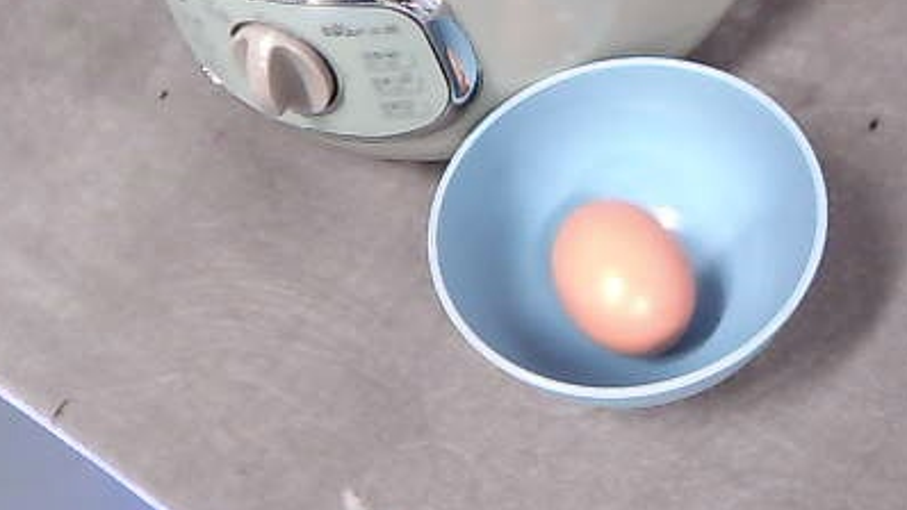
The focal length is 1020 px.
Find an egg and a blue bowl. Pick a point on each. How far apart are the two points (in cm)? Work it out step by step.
Egg: pixel (623, 276), depth ≈ 33.0 cm
Blue bowl: pixel (668, 135), depth ≈ 35.1 cm
Gap in the image plane ≈ 5.4 cm
Depth gap = 35.1 - 33.0 = 2.1 cm
Distance = √(gap in the image plane² + depth gap²) = √(5.4² + 2.1²) = 5.8 cm
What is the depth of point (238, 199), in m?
0.443
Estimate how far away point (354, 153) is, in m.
0.432
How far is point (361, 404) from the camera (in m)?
0.386
